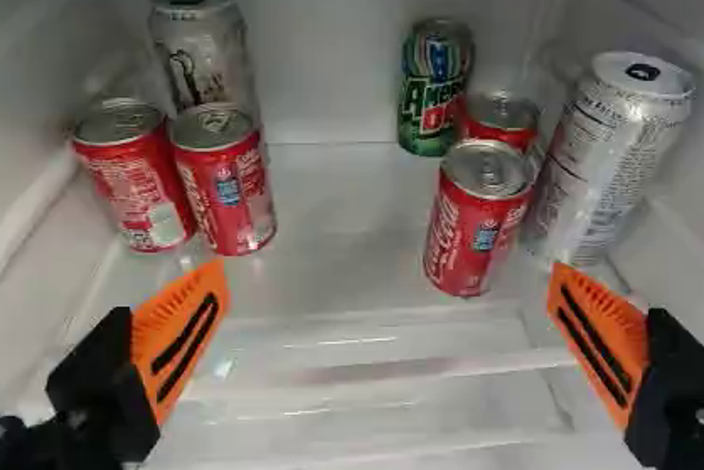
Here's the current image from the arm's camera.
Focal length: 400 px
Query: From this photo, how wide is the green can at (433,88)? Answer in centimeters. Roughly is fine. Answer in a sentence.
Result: Width-wise, the green can at (433,88) comes in at 6 centimeters.
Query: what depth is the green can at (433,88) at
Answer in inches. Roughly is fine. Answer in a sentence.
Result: The estimated depth of the green can at (433,88) from the camera is 14 inches.
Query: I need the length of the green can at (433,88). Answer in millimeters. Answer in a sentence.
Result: End to end, the green can at (433,88) spans about 130 millimeters.
